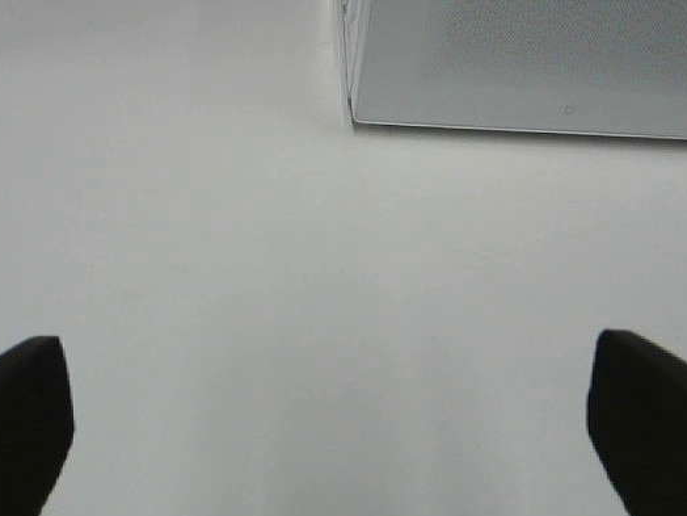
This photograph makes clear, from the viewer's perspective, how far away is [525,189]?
472mm

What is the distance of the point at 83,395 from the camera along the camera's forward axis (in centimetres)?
34.8

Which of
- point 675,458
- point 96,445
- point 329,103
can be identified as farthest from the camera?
point 329,103

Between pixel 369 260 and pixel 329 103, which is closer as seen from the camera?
pixel 369 260

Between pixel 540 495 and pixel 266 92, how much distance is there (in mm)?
353

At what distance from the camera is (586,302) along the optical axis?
41.5 cm

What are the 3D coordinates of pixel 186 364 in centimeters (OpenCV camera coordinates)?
(-8.7, 5.9, 36.5)

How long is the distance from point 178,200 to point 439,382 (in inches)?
8.31

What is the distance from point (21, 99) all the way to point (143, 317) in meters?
0.23

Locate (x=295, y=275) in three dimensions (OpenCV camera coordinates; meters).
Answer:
(-0.030, 0.011, 0.410)

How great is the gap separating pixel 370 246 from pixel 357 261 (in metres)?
0.02

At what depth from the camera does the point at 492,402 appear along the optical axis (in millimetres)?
367

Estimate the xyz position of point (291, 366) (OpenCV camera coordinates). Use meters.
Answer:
(-0.029, 0.061, 0.370)

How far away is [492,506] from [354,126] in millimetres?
290

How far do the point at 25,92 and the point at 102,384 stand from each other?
0.895 ft

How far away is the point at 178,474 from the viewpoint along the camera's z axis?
1.075 feet

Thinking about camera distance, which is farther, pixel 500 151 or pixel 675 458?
pixel 500 151

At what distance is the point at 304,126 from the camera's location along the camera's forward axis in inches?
19.68

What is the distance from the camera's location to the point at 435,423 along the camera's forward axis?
35.7cm

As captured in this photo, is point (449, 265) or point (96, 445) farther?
point (449, 265)

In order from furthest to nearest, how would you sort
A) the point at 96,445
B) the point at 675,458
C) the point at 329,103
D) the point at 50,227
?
1. the point at 329,103
2. the point at 50,227
3. the point at 96,445
4. the point at 675,458

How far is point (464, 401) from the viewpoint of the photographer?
36.7cm

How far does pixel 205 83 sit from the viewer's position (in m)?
0.52
